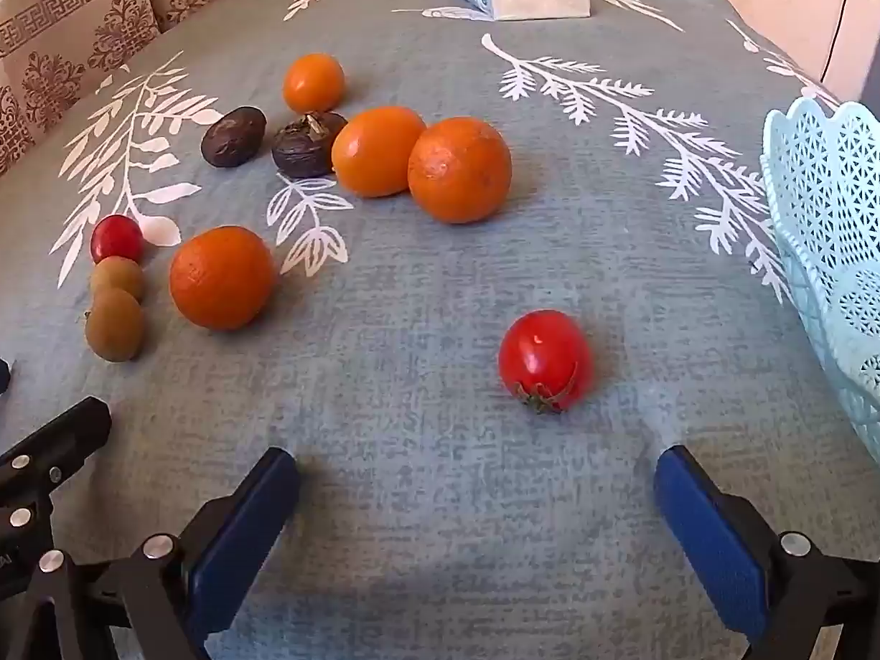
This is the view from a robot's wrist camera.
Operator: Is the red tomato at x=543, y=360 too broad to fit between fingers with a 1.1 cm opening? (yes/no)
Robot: Yes
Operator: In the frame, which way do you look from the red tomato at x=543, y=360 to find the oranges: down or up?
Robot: Up
